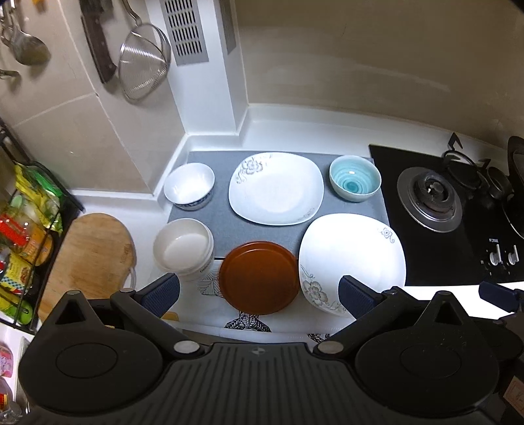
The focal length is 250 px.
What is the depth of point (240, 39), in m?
0.51
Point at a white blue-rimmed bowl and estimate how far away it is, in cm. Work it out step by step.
Position in the image: (189, 190)
Opposite edges: (171, 202), (208, 166)
Size in the image = sqrt((208 - 171)^2 + (202 - 166)^2) = 52 px
Physical size: about 11.6 cm
Depth = focal length * physical size / size in the image = 250 * 11.6 / 52 = 55.8 cm
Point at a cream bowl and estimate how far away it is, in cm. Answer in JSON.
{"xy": [183, 250], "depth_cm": 48.3}
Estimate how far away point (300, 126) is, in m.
0.69
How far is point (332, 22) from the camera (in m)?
0.43
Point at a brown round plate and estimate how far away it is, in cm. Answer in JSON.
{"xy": [260, 278], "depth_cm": 44.1}
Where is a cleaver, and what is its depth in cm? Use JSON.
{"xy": [97, 39], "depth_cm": 23.0}
